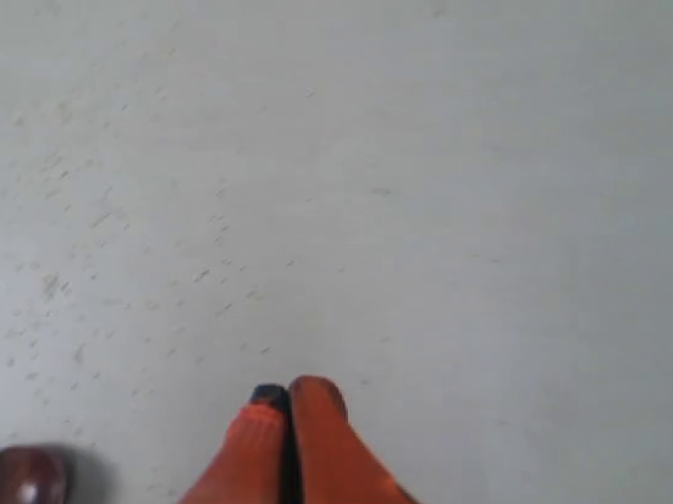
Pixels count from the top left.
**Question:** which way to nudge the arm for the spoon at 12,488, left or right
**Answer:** left

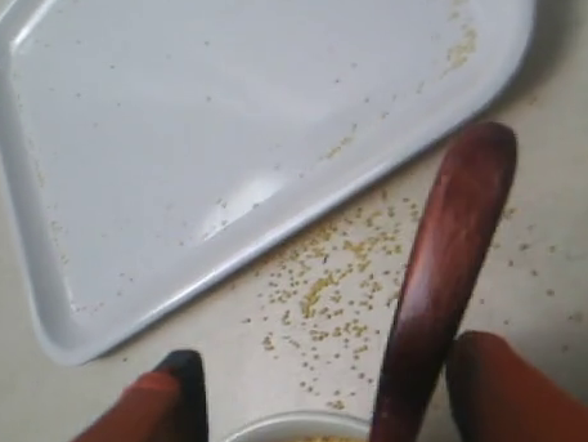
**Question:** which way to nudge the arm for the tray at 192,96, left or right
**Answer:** left

